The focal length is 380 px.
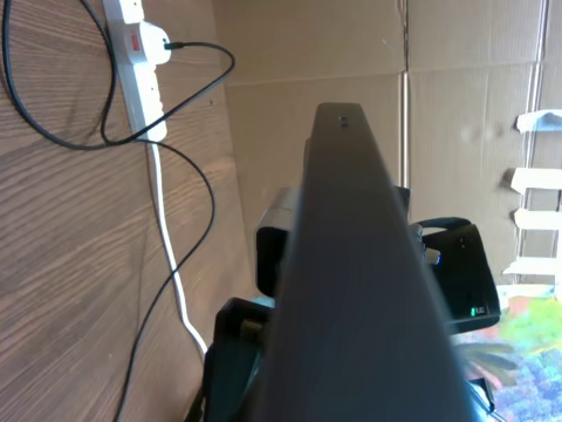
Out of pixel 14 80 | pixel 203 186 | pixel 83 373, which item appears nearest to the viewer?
pixel 14 80

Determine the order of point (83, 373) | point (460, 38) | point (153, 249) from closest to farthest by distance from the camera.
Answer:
1. point (83, 373)
2. point (153, 249)
3. point (460, 38)

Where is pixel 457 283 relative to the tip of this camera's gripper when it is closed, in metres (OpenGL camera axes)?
(0.093, -0.007, -0.114)

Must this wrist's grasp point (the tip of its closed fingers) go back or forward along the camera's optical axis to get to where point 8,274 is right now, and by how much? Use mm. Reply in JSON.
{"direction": "forward", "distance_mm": 250}

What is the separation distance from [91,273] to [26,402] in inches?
5.40

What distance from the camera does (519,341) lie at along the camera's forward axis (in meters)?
1.08

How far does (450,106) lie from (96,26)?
76.0 cm

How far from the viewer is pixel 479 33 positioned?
836 mm

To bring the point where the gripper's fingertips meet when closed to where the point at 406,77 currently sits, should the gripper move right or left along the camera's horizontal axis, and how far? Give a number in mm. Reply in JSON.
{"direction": "right", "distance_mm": 297}

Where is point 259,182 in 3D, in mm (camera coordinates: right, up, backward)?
(-56, 77, -1041)

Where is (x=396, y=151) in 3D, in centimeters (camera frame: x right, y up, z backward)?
(29.6, 15.1, -95.4)

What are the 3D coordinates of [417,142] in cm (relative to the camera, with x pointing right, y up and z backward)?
(34.5, 17.3, -93.8)

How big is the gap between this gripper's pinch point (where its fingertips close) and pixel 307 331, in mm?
42

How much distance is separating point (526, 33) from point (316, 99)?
50.3 centimetres

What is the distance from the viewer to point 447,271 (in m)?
0.21

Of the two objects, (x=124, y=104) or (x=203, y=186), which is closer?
(x=124, y=104)

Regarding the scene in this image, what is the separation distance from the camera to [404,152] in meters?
0.95

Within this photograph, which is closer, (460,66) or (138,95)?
(138,95)

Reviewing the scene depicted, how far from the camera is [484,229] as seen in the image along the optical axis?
3.227 ft

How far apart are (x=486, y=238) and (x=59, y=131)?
0.99 meters

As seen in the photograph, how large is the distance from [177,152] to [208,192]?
155mm

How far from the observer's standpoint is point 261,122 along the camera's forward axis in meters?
0.99

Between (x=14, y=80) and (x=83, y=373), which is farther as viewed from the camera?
(x=83, y=373)

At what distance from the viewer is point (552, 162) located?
89.8cm

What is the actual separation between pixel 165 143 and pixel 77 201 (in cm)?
23.4

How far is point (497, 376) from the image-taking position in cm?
112.4

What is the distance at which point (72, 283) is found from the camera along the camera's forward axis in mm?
418
